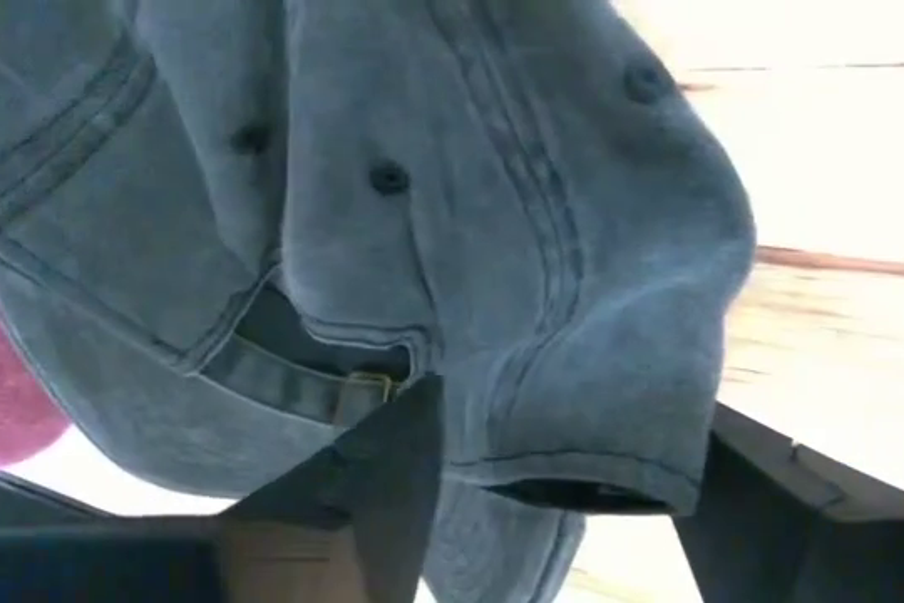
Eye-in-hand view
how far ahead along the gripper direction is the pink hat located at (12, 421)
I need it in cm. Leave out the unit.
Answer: 11.4
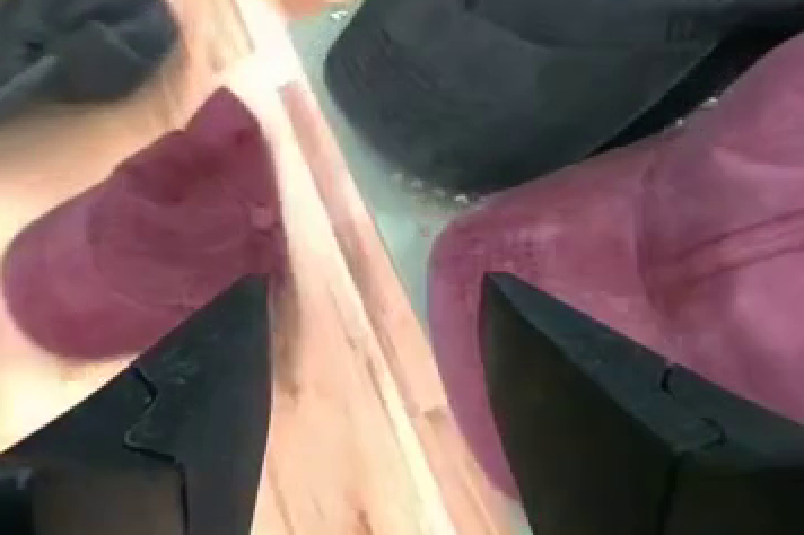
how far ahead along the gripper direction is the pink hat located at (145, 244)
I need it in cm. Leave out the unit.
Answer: 36.0
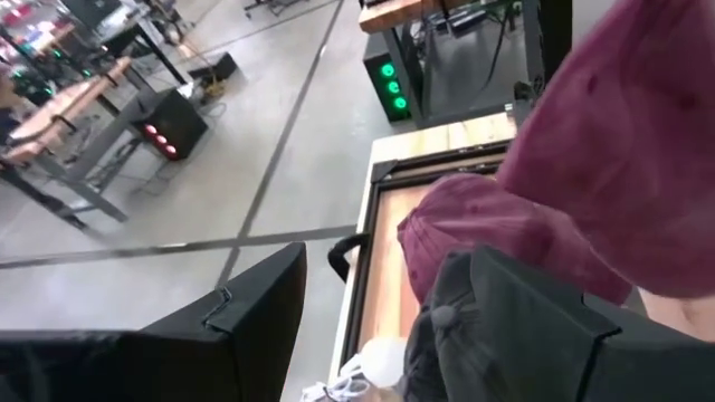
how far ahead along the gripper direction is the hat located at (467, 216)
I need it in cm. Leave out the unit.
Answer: 26.8
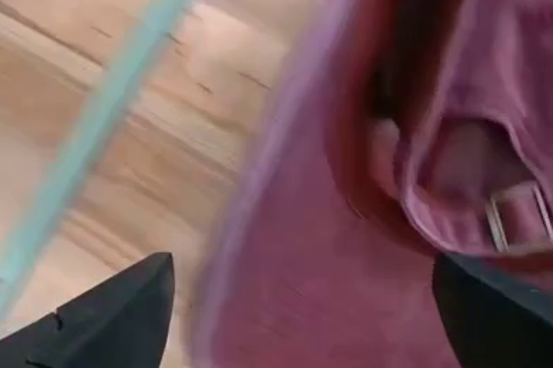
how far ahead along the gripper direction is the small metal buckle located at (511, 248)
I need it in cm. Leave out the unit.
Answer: 5.6
